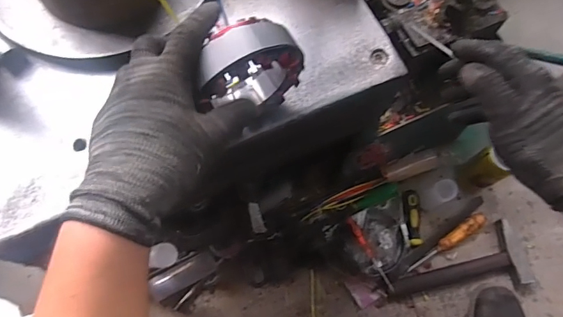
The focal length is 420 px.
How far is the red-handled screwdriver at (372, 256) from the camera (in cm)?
77.0
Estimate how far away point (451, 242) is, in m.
0.804
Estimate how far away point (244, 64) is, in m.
0.352
